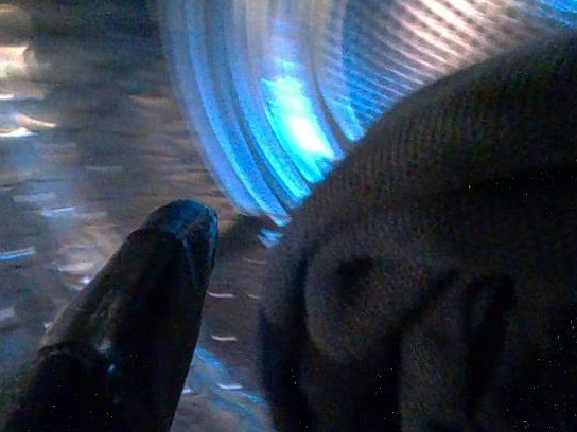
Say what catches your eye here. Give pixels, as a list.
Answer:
- dark garment (469, 272)

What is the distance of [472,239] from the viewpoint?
0.198 feet

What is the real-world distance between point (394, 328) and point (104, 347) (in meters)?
0.047

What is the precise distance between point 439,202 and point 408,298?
2.0 cm

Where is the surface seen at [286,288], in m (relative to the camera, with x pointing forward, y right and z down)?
(0.082, 0.000, 0.014)

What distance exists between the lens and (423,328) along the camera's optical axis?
0.244 ft

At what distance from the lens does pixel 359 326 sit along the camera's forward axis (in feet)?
0.253

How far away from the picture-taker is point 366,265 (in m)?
0.070

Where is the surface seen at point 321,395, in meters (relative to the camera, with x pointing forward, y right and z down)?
(0.085, 0.007, 0.035)

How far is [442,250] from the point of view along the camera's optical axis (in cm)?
6.2

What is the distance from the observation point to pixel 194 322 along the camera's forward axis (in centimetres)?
7.8

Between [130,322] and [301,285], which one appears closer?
[130,322]

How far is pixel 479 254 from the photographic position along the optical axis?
0.061 metres

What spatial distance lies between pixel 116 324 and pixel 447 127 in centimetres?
5.0

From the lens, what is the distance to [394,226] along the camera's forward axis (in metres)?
0.062

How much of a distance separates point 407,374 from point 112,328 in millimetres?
51
